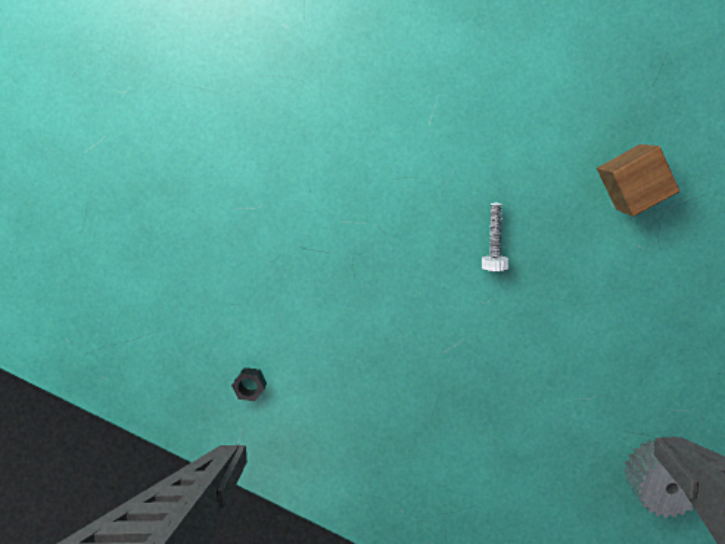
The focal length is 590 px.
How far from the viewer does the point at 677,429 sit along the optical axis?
339mm

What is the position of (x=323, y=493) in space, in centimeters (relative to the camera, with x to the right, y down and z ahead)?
(-2.3, 13.5, 36.0)

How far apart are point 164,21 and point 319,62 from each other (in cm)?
7.8

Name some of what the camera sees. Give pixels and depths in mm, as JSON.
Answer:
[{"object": "nut", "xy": [249, 392], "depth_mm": 341}, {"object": "gear", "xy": [655, 484], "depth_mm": 324}, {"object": "bolt", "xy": [495, 243], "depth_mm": 306}, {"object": "block", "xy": [638, 179], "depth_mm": 278}]

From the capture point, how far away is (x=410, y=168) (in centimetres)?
30.8

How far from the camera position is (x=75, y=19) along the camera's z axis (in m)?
0.298

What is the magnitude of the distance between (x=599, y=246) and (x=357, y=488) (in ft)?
0.663

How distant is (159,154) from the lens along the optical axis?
313 millimetres

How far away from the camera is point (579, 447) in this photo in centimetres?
34.4

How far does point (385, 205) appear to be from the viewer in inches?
12.35

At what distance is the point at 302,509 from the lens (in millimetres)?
364

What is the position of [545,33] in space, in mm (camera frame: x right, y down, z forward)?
(92, -120, 287)

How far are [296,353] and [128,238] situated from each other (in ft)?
0.362

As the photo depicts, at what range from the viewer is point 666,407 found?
335 millimetres
